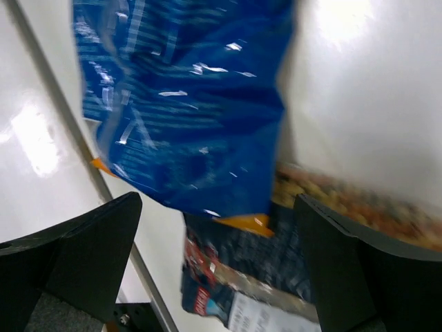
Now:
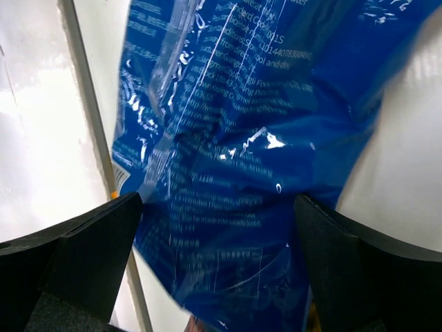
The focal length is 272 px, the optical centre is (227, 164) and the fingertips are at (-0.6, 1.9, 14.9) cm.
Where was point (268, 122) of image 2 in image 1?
[205, 34]
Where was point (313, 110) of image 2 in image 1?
[239, 15]
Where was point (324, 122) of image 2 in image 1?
[249, 23]
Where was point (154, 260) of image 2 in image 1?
[134, 175]
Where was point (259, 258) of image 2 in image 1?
[226, 148]
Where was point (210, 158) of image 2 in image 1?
[165, 77]
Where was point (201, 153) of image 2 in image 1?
[155, 74]
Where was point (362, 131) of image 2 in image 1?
[283, 22]
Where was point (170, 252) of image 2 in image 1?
[147, 165]
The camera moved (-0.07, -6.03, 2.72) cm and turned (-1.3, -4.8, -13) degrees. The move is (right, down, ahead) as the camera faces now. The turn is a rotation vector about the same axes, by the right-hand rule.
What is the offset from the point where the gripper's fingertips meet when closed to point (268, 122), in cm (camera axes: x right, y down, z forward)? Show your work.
Match in image 1: (205, 34)
Lens distortion: small
With the camera's turn undone = (205, 34) rotated by (1.3, 4.8, 13) degrees = (258, 27)
Parallax in y = 27 - 122 = -95 px
Pixels from centre = 27 - 164 = -137 px
Depth = (focal length * move down - pixels from centre * move ahead) / parallax = (272 * (-6.03) - (-137) * 2.72) / (-95) = (-1640.16 - (-372.64)) / (-95) = -1267.52 / (-95) = 13.3 cm
Right of the camera = (x - centre x) * depth / focal length = (268 - 227) * 13.3 / 272 = 2.0 cm
Down from the camera = (y - centre y) * depth / focal length = (122 - 164) * 13.3 / 272 = -2.1 cm
From the fingertips = (right, down, depth) - fingertips = (2.0, -2.1, 13.3) - (-0.6, 1.9, 14.9) = (2.6, -4.0, -1.6) cm
Between the fingers? no
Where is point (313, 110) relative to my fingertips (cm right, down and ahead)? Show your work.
Match in image 1: (239, 15)
Lens distortion: small
With the camera's turn undone = (239, 15) rotated by (1.3, 4.8, 13) degrees = (297, 14)
Parallax in y = 14 - 110 = -96 px
Pixels from centre = 14 - 164 = -150 px
Depth = (focal length * move down - pixels from centre * move ahead) / parallax = (272 * (-6.03) - (-150) * 2.72) / (-96) = (-1640.16 - (-408)) / (-96) = -1232.16 / (-96) = 12.8 cm
Right of the camera = (x - centre x) * depth / focal length = (313 - 227) * 12.8 / 272 = 4.0 cm
Down from the camera = (y - centre y) * depth / focal length = (110 - 164) * 12.8 / 272 = -2.5 cm
From the fingertips = (right, down, depth) - fingertips = (4.0, -2.5, 12.8) - (-0.6, 1.9, 14.9) = (4.6, -4.4, -2.1) cm
Between the fingers? no
